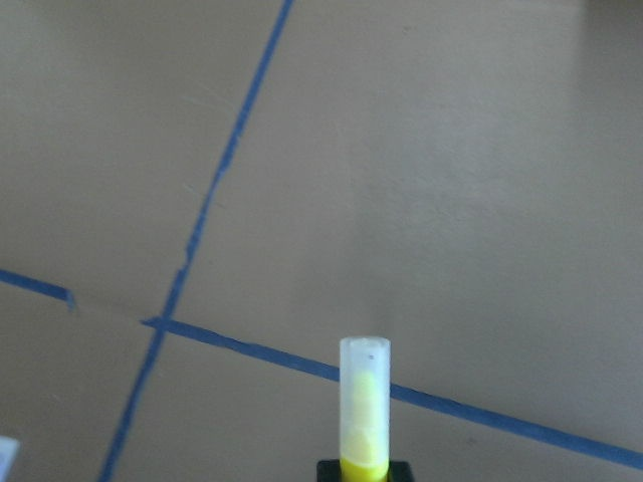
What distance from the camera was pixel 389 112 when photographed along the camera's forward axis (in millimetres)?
413

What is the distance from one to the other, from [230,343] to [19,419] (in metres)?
0.17

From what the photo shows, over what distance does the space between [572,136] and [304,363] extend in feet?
0.94

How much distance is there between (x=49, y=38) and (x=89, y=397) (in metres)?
0.38

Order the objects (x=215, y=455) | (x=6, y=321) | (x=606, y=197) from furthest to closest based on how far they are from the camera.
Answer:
(x=6, y=321), (x=606, y=197), (x=215, y=455)

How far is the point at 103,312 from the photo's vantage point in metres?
0.38

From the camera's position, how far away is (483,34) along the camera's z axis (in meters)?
0.43

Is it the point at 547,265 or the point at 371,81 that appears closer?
the point at 547,265

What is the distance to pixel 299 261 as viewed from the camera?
1.232 ft

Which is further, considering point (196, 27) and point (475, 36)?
point (196, 27)

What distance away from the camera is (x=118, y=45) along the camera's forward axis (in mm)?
481

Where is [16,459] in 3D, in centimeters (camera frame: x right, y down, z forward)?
(-23.2, 16.7, 34.9)

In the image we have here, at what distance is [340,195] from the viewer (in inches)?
15.40

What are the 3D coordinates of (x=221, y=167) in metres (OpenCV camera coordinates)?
(-0.090, -0.065, 0.415)

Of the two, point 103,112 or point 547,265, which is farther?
point 103,112

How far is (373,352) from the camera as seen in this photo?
0.15 meters

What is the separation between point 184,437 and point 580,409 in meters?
0.28

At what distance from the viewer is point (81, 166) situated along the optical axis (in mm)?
435

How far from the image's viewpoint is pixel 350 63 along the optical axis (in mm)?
436

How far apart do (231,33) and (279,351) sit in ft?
1.05

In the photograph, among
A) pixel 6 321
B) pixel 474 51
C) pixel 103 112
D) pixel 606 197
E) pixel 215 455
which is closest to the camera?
pixel 215 455

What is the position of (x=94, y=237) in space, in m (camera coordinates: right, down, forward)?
(-0.200, -0.002, 0.407)

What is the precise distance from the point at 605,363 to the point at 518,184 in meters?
0.15
